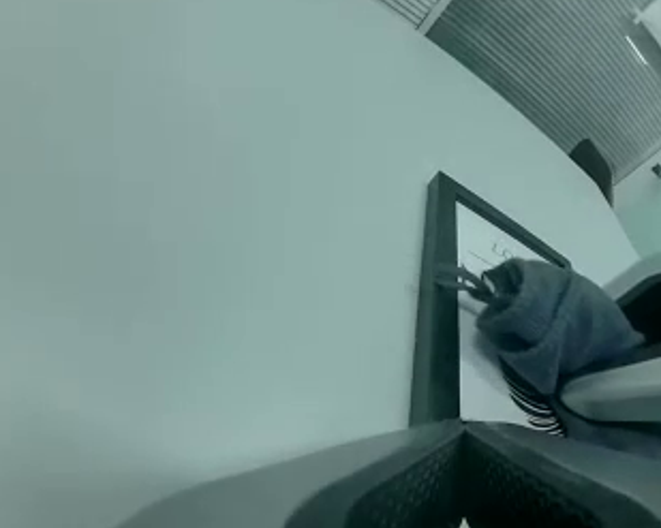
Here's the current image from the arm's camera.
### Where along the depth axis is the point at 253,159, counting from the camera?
Around 15.8 cm

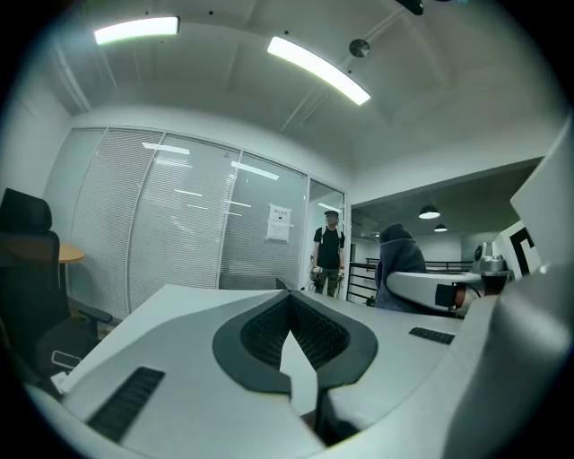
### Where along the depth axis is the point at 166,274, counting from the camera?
Around 114.7 cm

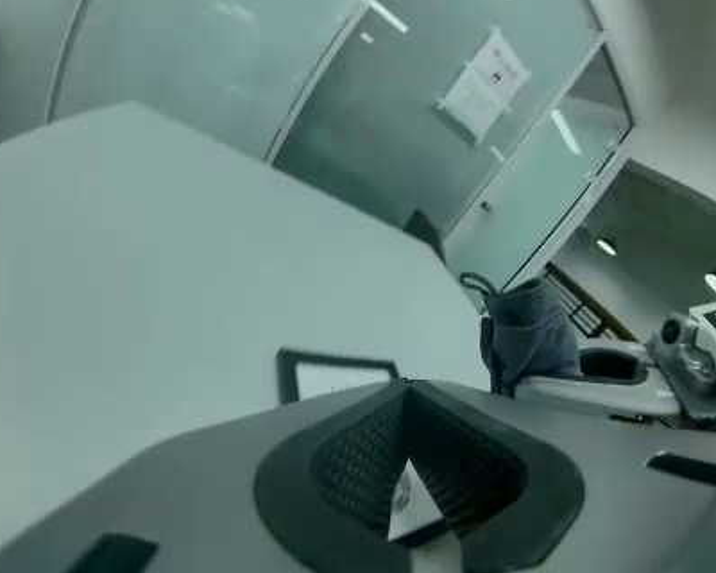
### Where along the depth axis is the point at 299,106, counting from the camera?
Around 98.7 cm

